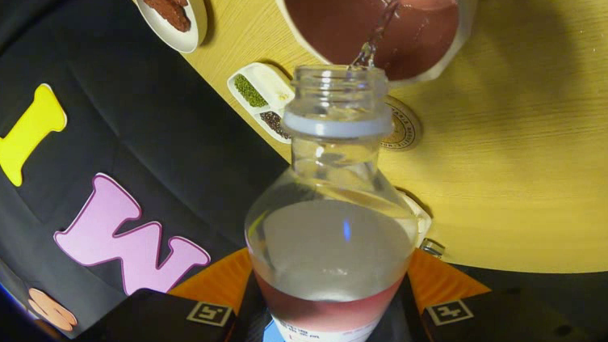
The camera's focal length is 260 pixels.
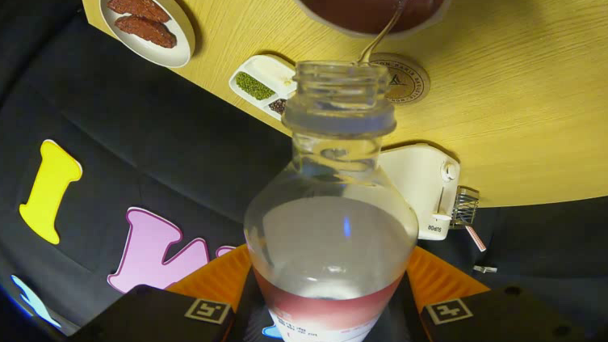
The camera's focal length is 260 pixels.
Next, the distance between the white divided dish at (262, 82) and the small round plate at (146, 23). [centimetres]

21.6 centimeters

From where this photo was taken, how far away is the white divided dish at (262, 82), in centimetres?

35.9 centimeters

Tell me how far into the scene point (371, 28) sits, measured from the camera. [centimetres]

11.2 centimeters

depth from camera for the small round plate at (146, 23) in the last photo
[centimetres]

27.7 centimeters

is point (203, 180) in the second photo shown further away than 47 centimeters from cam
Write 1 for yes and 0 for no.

1

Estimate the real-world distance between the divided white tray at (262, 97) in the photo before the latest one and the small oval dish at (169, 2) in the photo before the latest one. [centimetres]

22.9 centimeters

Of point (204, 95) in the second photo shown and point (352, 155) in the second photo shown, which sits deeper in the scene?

point (204, 95) in the second photo shown

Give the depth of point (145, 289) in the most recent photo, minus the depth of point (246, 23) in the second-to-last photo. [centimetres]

-17.8 centimeters

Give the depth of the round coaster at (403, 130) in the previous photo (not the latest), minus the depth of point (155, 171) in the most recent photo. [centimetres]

-28.6 centimeters

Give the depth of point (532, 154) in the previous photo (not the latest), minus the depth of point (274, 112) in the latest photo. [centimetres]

-25.8 centimeters

